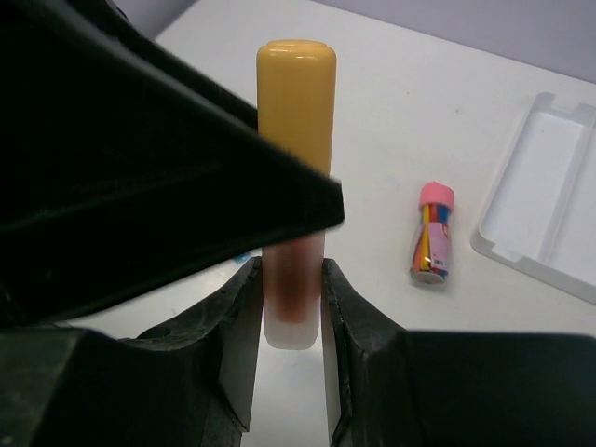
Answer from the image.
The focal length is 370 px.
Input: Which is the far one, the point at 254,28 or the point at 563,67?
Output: the point at 254,28
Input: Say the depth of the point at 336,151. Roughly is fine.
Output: approx. 54cm
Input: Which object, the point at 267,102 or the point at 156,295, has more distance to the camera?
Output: the point at 156,295
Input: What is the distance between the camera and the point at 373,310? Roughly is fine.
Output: approx. 9cm
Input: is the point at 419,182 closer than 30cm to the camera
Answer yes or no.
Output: no
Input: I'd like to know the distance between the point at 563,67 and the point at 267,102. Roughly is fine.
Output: approx. 65cm
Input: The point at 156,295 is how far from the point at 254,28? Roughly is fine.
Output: approx. 52cm
